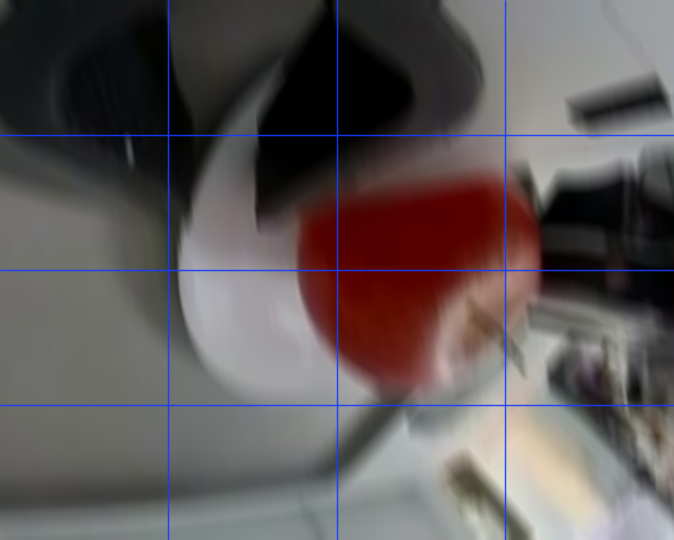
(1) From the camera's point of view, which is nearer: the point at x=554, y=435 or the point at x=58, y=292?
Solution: The point at x=58, y=292
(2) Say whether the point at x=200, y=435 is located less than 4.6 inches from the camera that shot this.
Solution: No
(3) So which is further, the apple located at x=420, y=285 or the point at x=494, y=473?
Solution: The point at x=494, y=473
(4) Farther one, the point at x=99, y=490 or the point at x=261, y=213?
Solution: The point at x=99, y=490
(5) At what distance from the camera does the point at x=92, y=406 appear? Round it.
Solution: Around 5 inches
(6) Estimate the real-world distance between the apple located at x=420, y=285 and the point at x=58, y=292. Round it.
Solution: Around 5 inches
